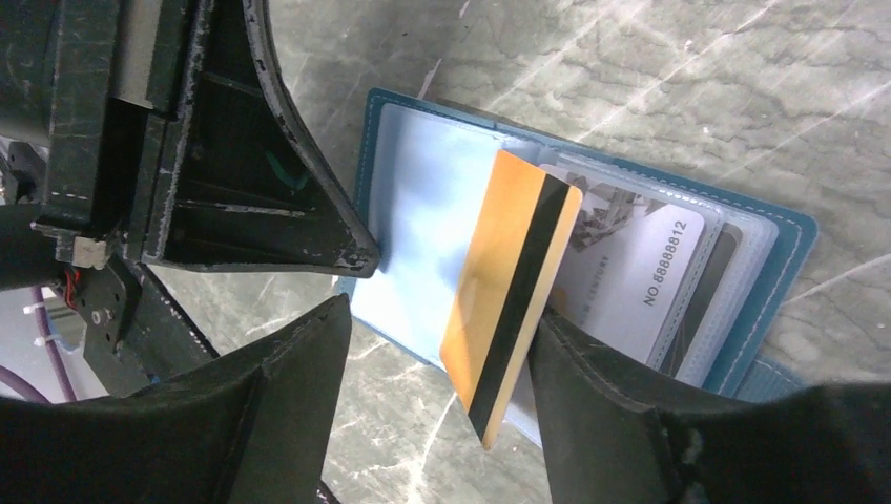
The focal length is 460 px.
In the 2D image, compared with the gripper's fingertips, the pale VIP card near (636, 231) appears higher.
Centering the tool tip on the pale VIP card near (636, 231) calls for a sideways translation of 57 millimeters right.
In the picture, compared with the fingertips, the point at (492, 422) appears lower.
